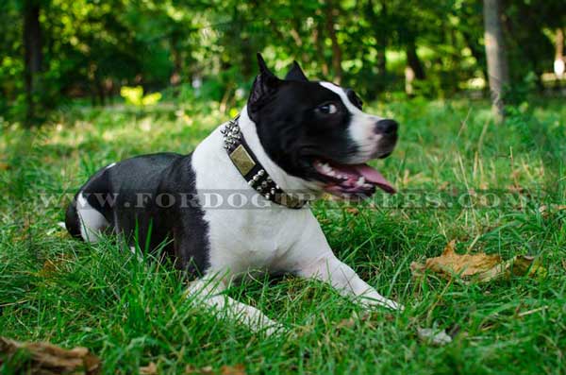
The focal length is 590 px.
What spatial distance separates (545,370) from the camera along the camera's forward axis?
1553mm

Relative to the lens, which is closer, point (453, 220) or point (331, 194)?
point (331, 194)

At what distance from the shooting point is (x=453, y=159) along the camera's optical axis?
13.8 ft

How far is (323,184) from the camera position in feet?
7.27

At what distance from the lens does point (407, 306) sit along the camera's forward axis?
1958mm

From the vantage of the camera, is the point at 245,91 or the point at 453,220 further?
the point at 245,91

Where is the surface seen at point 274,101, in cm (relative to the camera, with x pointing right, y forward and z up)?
(-3, 220, 32)

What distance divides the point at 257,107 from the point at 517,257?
1.13m

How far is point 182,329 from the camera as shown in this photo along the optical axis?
1794 millimetres

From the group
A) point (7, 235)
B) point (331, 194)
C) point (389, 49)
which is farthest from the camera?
point (389, 49)

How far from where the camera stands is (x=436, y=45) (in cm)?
1117

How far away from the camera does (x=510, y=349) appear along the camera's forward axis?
5.38 feet

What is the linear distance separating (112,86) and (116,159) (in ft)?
42.3

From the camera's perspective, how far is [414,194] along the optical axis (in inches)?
139

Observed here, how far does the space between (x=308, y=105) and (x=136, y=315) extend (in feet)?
3.11

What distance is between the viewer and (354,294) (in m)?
2.22

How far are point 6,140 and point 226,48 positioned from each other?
2.67m

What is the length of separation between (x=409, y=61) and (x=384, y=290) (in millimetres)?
9490

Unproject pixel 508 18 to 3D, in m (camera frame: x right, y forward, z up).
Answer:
(4.41, 11.54, 3.30)

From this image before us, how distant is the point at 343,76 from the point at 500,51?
5.91 ft

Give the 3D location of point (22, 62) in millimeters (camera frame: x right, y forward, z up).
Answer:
(-4214, 9547, 2012)

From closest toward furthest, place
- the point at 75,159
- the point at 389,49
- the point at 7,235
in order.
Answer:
the point at 7,235, the point at 75,159, the point at 389,49

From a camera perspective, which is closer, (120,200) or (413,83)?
(120,200)
